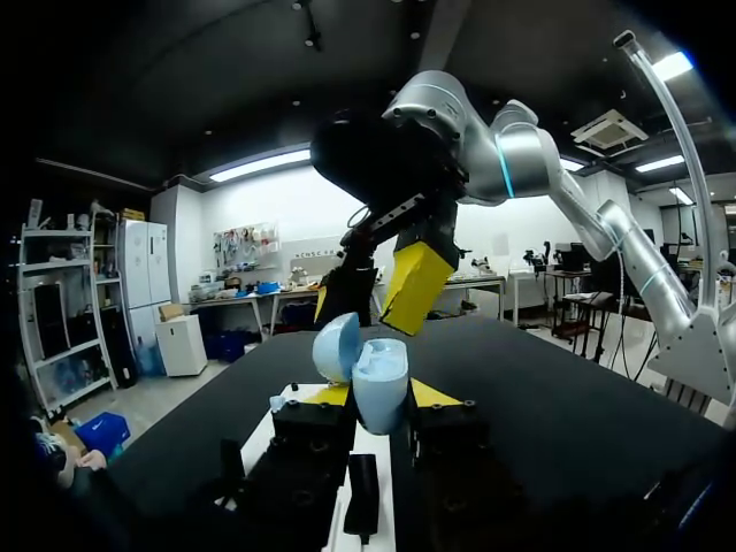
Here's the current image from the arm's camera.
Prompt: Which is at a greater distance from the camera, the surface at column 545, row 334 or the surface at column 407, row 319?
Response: surface at column 545, row 334

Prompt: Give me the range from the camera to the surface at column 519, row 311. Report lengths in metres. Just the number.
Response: 3.19

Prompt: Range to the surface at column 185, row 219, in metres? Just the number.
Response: 2.64

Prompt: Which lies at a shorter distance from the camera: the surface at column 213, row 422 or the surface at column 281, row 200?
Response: surface at column 213, row 422

